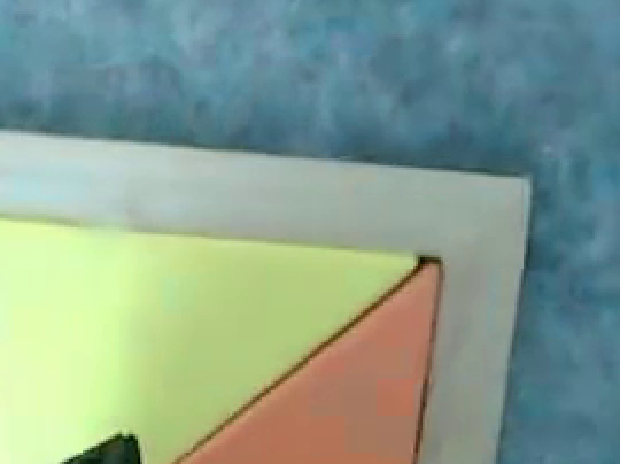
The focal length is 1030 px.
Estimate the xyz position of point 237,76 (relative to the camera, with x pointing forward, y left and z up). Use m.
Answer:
(0.135, 0.009, 0.020)

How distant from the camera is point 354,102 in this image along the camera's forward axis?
0.14 m

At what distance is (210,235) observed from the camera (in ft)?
0.42

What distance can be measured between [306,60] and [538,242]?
1.52 inches

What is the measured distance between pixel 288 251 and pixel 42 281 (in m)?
0.03

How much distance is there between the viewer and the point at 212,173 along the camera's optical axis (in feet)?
0.42

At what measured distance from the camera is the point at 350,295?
0.426 feet

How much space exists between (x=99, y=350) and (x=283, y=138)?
36 mm

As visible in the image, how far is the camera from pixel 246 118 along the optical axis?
0.445 feet

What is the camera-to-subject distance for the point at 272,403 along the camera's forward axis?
0.13 metres

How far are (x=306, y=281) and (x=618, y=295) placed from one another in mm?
43

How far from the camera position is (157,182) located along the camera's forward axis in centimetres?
12.7

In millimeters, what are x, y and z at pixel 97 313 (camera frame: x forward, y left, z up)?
(127, 27, -10)

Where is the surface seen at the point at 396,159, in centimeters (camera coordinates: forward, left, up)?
(13.7, -1.1, 0.9)

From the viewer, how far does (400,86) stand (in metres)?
0.14

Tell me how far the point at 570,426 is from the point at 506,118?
42 mm

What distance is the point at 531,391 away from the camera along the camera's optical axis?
0.464 ft
